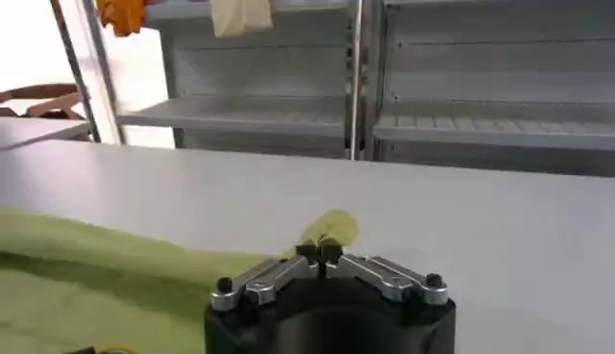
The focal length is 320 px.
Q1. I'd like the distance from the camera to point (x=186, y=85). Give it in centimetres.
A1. 150.5

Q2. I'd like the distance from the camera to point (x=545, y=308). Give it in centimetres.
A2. 25.2

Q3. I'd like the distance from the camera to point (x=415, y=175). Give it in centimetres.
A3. 48.0

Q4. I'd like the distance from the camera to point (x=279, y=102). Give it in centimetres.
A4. 133.6

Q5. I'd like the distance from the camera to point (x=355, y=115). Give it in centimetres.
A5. 86.4

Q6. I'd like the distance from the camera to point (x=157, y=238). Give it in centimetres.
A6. 34.6

